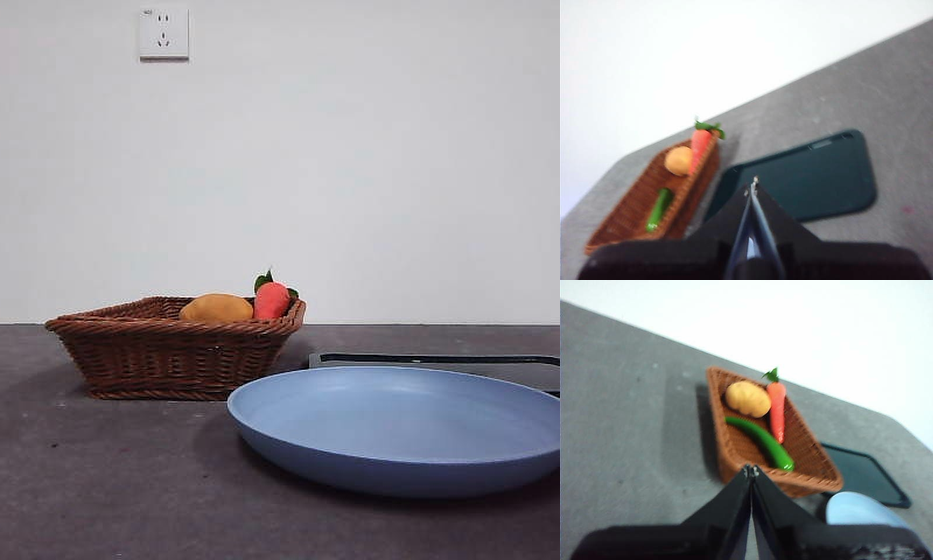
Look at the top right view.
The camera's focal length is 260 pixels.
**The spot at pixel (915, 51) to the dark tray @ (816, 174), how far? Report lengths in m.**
0.363 m.

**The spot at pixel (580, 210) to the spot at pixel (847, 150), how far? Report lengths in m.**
0.812 m.

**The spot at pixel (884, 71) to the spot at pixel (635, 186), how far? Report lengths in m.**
0.568 m.

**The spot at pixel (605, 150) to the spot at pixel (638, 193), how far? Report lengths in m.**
0.626 m.

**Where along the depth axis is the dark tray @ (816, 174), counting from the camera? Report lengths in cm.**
39.0 cm.

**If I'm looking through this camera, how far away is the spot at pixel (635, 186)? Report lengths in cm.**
55.6 cm.

